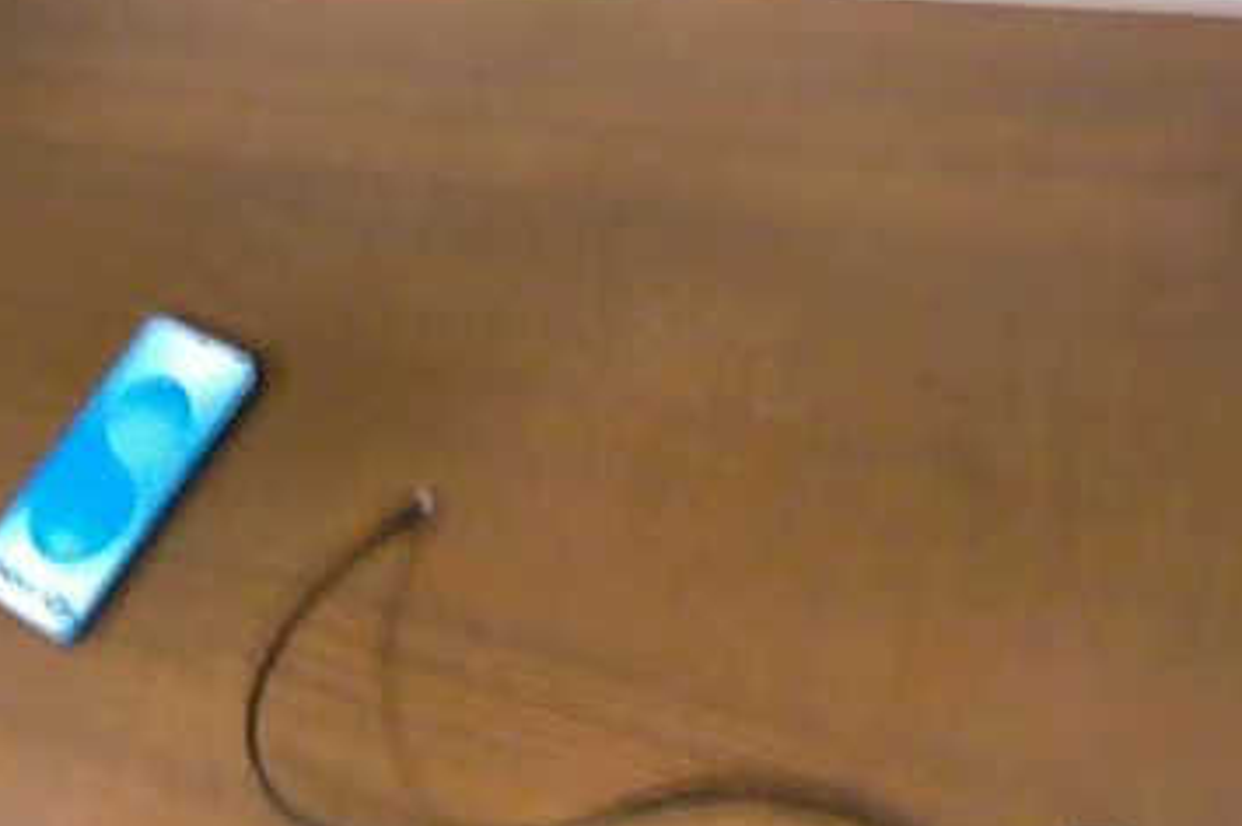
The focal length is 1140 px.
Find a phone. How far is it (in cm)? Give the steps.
Pixel: (75, 530)
Edge pixels: (14, 610), (211, 338)
Span in the image = √((211 − 14)² + (610 − 338)²) = 336 px
Physical span ≈ 15.6 cm
Distance from the camera = focal length × physical span / span in the image = 1140 × 15.6 / 336 = 52.9 cm
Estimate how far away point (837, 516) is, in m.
0.461
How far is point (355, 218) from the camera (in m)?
0.589
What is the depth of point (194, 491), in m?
0.533
